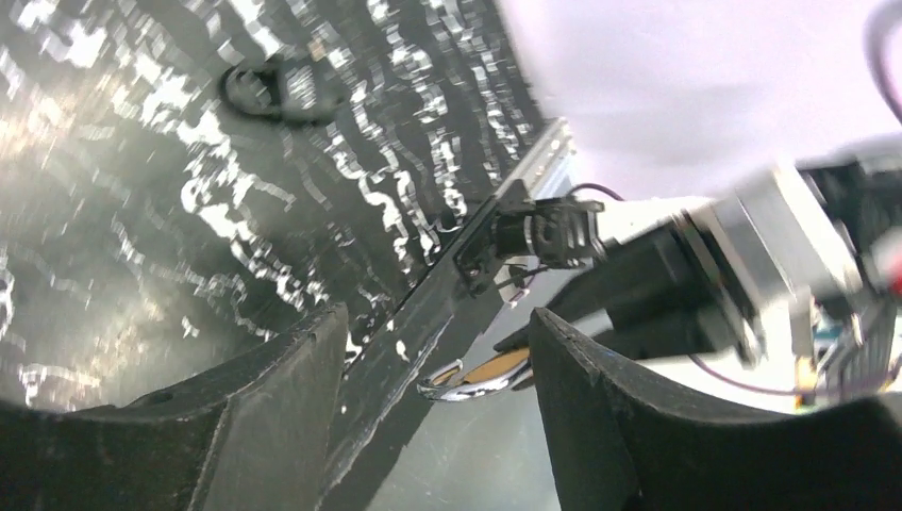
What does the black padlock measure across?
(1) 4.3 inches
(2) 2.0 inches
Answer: 2
